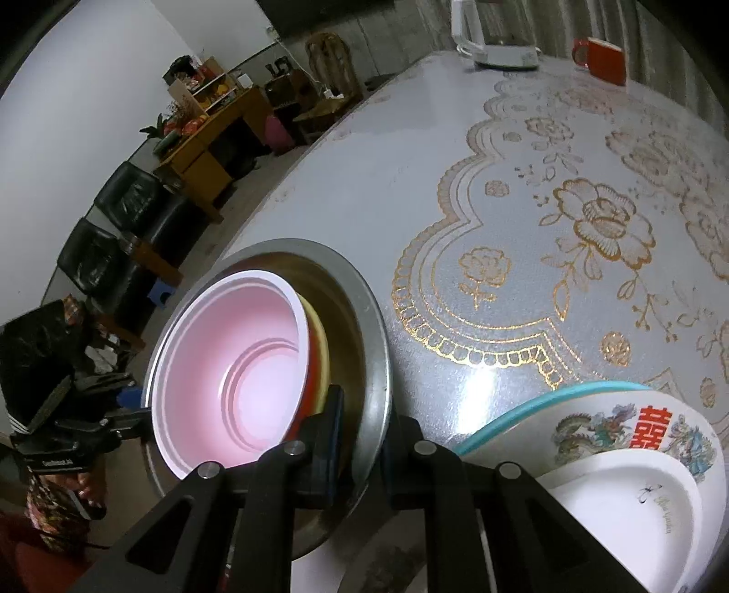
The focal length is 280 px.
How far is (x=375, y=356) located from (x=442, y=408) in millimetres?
60

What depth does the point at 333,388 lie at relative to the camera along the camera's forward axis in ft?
0.352

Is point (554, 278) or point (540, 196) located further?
point (540, 196)

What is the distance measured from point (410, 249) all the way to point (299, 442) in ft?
0.481

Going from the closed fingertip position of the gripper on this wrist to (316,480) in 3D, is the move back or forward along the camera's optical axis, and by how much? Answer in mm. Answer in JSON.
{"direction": "back", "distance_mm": 64}

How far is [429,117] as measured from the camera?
0.267 metres

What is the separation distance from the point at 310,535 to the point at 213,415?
0.340ft

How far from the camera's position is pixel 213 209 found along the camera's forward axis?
2084 mm

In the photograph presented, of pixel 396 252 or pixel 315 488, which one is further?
pixel 396 252

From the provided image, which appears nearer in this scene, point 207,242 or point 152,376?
point 152,376

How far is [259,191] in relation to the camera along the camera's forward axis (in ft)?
6.821

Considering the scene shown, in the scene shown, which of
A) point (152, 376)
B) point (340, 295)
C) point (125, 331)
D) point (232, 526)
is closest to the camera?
point (232, 526)

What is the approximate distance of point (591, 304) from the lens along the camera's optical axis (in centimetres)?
12.1

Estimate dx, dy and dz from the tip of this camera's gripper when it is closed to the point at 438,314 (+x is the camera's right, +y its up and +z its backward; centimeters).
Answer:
(4.5, 3.9, -2.8)

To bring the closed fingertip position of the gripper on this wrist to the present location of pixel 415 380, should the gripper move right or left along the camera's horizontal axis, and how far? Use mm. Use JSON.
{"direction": "right", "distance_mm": 29}

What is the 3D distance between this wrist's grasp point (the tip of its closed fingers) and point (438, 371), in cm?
4.4

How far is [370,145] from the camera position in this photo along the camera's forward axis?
0.273 m

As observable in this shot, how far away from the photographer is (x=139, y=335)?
197.9 cm

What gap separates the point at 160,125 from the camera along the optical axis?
156.8cm

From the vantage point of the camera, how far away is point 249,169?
238.6 centimetres

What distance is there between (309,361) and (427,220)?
0.467 feet

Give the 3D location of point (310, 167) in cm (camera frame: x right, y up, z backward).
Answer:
(-5.7, 17.9, -29.6)

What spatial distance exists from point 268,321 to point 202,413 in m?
0.072

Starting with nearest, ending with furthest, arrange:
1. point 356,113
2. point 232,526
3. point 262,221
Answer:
point 232,526
point 262,221
point 356,113

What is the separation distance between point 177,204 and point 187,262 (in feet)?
1.714

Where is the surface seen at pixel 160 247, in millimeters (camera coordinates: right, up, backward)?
(-1642, 592, -1851)

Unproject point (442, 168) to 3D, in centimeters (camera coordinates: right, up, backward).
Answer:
(7.4, 13.2, -21.4)
